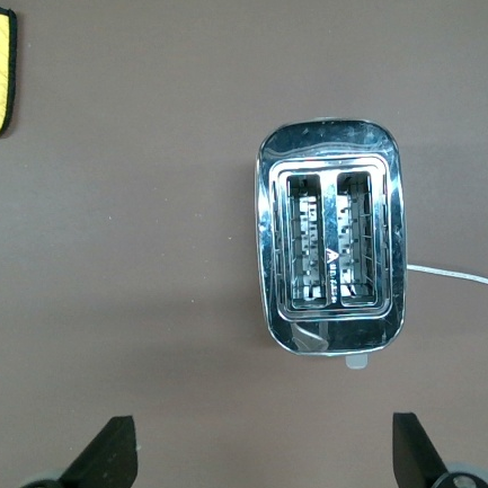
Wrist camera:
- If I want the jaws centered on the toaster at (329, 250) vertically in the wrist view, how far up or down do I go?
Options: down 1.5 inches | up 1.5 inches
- up 1.5 inches
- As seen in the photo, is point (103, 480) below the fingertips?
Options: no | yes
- yes
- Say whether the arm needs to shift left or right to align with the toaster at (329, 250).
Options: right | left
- right
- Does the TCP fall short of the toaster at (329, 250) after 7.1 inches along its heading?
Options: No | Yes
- Yes
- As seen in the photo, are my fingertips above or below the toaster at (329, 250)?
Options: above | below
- below
